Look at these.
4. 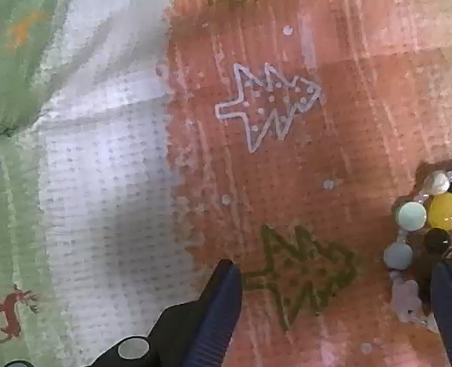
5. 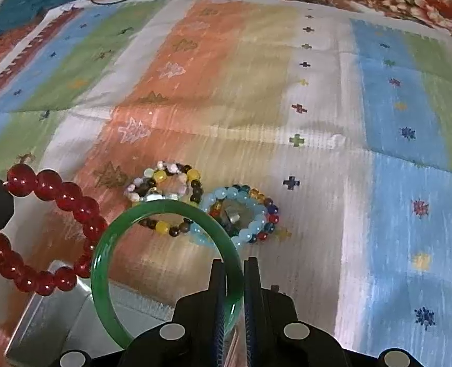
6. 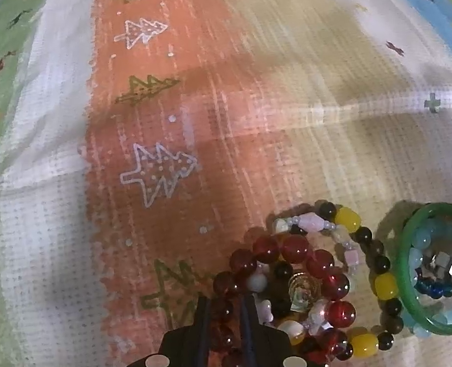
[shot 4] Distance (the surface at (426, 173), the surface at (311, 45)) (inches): 2.8
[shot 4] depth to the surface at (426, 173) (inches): 5.6
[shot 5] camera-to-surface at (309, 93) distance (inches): 15.7
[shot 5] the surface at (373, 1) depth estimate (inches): 23.9
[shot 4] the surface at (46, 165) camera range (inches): 7.4
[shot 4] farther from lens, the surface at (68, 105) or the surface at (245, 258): surface at (68, 105)
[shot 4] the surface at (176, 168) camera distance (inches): 6.7
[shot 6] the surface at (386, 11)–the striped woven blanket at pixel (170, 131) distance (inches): 9.3
